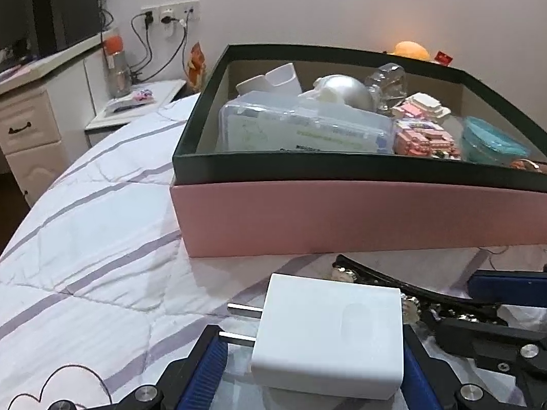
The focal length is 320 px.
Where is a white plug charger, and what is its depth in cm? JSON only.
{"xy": [331, 342], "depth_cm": 9.8}
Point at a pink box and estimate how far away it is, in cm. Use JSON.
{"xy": [364, 219], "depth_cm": 14.9}
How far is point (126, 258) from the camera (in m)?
0.149
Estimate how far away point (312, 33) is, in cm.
103.6
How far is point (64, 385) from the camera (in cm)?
9.8
